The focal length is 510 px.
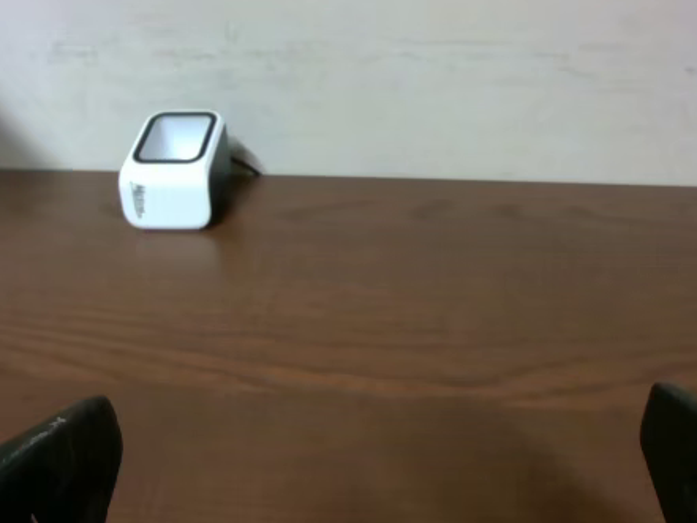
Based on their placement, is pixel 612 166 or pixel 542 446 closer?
pixel 542 446

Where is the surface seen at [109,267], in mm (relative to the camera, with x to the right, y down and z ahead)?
(-207, 5, 456)

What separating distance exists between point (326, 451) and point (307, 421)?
0.024 metres

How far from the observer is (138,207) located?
19.57 inches

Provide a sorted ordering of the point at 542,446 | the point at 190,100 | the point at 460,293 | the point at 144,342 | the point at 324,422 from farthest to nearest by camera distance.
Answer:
the point at 190,100
the point at 460,293
the point at 144,342
the point at 324,422
the point at 542,446

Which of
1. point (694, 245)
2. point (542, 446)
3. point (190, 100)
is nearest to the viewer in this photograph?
point (542, 446)

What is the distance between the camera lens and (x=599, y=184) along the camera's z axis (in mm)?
568

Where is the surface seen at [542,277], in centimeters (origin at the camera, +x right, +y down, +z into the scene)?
(16.1, 1.3, 41.6)

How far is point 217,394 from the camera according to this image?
32.5 cm

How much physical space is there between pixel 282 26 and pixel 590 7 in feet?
1.013

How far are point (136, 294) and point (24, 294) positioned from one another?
93 mm

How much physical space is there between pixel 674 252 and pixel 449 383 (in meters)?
0.269

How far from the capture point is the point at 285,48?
543 millimetres

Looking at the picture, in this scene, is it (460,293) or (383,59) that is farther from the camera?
(383,59)

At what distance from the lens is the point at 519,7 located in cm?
49.1

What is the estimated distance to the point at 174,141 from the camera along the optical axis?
20.27 inches

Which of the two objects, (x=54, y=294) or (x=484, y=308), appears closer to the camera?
(x=484, y=308)

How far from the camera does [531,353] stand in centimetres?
34.0

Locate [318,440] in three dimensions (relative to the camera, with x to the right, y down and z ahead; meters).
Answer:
(-0.016, 0.100, 0.291)

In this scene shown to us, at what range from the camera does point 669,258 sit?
43.1cm

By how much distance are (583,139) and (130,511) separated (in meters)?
0.535

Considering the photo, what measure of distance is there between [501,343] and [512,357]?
0.050 feet

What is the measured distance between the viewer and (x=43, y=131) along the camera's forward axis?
0.634 m
